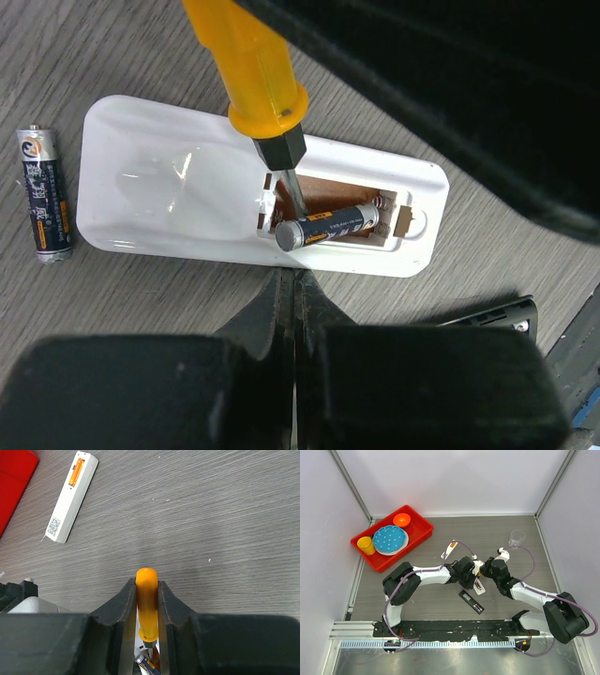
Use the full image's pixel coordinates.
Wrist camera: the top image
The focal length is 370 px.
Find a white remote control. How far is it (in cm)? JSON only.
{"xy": [159, 188], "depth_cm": 12.0}
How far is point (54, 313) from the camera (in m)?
0.130
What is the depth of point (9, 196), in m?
0.118
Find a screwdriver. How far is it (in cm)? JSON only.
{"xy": [248, 69], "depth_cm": 7.0}
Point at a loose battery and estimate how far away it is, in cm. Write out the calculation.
Pixel: (44, 192)
Opposite edges: (35, 125), (56, 261)
Span in pixels = √((56 - 35)² + (261 - 125)²) = 138 px
Actual span ≈ 4.2 cm
Depth = focal length · actual span / span in pixels = 370 · 4.2 / 138 = 11.3 cm
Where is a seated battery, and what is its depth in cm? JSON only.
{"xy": [327, 227], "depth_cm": 12.5}
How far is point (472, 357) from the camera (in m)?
0.033
